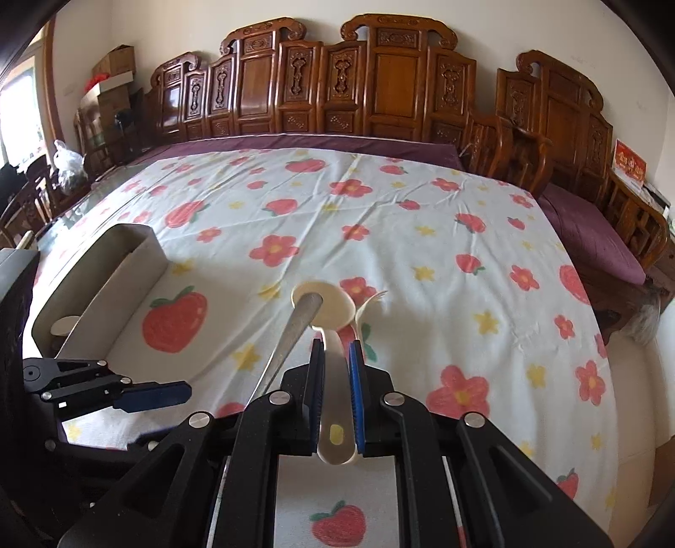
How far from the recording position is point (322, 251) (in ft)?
0.944

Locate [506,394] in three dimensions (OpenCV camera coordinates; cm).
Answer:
(14.1, 9.1, 16.7)

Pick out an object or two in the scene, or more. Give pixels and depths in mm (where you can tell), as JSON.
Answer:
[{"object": "cream spoon", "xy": [333, 337]}, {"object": "strawberry cloth", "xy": [422, 253], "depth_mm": 286}]

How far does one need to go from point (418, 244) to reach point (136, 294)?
33.4 centimetres

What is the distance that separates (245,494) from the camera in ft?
0.135

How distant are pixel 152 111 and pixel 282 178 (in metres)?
1.779

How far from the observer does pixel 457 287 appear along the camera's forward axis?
0.819 feet

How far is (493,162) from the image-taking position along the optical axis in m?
0.507

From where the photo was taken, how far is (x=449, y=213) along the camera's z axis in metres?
0.349

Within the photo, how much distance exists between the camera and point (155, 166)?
60.5 centimetres

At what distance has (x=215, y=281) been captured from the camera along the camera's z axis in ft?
0.852

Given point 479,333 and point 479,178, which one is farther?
point 479,178

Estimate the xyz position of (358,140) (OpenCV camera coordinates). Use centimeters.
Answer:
(9.1, -58.7, 94.2)

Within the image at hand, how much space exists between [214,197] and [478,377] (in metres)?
0.453

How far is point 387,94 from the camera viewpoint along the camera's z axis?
89.1 cm

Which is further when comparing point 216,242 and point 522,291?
point 216,242

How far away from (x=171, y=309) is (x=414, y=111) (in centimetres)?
113.6

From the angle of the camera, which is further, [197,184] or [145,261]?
[197,184]
